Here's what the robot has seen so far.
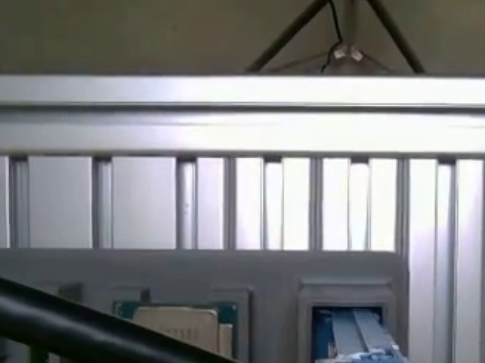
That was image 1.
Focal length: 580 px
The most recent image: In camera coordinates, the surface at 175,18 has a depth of 1.17 m.
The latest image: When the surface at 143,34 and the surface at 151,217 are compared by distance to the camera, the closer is the surface at 151,217.
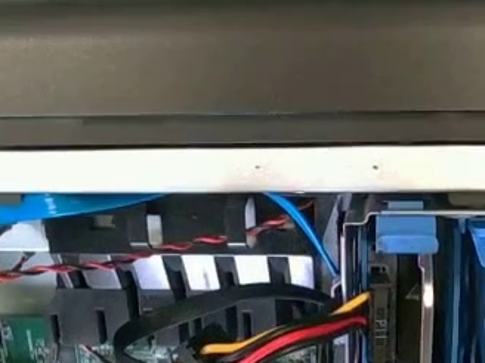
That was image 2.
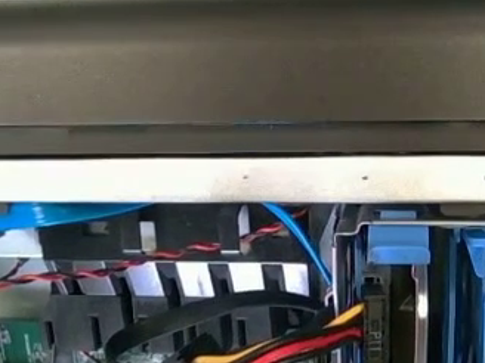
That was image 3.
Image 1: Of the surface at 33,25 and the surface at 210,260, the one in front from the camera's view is the surface at 210,260.
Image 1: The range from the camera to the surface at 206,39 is 1.15 m.
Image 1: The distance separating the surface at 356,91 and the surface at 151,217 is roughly 0.11 m.
